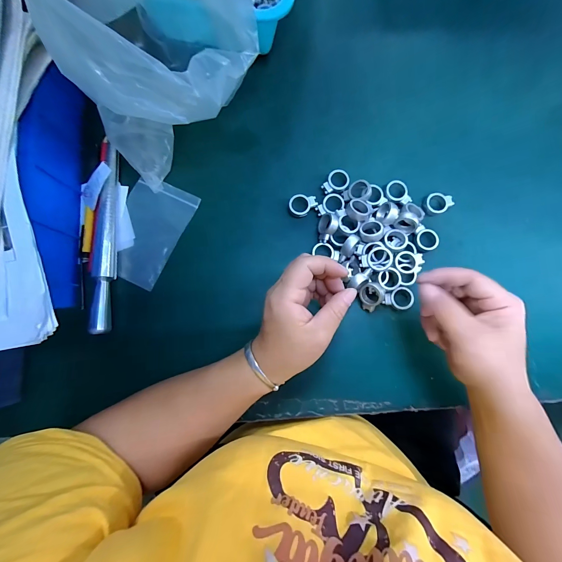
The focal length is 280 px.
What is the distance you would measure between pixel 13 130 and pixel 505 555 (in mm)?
470

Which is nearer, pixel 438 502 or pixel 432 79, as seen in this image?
pixel 438 502

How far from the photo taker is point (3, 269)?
0.731 feet

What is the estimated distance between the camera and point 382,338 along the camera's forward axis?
0.321m

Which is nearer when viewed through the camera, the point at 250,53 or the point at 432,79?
the point at 250,53

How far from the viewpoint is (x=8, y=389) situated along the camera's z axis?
0.293m

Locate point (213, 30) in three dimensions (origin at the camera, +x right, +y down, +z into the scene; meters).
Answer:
(-0.070, -0.262, 0.292)

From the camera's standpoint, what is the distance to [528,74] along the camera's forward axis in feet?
1.225

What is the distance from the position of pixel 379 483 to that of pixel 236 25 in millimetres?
439

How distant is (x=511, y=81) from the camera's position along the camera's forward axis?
372 mm

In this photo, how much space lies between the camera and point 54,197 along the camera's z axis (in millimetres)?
287

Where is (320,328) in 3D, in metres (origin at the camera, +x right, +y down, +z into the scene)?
(0.033, 0.040, 0.235)

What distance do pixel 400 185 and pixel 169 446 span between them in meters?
0.362

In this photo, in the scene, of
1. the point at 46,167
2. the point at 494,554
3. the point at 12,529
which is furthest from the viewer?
the point at 46,167

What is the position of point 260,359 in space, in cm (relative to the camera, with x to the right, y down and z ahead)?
(-1.9, 7.0, 24.9)

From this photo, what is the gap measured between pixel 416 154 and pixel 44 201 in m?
0.421

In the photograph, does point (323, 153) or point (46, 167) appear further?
point (323, 153)

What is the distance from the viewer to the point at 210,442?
0.857 feet

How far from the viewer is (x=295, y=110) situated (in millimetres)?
360

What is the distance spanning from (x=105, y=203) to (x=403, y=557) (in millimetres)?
399

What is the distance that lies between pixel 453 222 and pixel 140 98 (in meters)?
0.349

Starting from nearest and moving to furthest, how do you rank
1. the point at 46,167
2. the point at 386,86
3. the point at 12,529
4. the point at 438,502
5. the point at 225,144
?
the point at 12,529, the point at 438,502, the point at 46,167, the point at 225,144, the point at 386,86

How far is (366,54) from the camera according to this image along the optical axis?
377 mm
